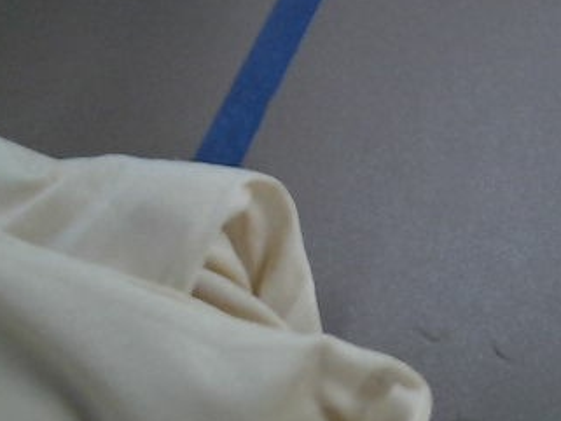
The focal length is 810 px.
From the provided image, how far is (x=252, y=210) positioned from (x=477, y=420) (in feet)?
0.225

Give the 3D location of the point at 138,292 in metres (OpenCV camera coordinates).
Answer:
(-0.026, 0.015, 0.154)

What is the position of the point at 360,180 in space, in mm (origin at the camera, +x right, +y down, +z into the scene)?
(19, -7, 193)

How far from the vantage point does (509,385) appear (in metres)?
0.181

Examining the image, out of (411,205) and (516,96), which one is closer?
(411,205)

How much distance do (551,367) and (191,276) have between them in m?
0.089

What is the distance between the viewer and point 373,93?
204mm

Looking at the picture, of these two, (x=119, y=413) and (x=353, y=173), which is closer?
(x=119, y=413)

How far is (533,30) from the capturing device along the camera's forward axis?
0.226 meters

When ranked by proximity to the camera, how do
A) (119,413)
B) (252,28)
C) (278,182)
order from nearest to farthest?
(119,413) < (278,182) < (252,28)

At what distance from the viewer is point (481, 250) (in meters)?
0.193

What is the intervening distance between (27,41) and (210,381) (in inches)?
3.50

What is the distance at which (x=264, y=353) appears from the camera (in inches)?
6.00

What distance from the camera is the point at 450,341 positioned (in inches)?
7.16

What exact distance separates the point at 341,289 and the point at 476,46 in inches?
3.25

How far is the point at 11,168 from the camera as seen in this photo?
0.574 ft

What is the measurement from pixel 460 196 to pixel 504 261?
0.76 inches

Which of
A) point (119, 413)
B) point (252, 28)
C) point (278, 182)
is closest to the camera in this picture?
point (119, 413)

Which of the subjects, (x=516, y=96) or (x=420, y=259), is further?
(x=516, y=96)

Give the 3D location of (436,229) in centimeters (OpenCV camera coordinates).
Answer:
(3.7, 0.5, 19.2)

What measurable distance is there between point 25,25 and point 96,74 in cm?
1.9

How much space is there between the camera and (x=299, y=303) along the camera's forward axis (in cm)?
17.7

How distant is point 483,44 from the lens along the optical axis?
0.219 meters
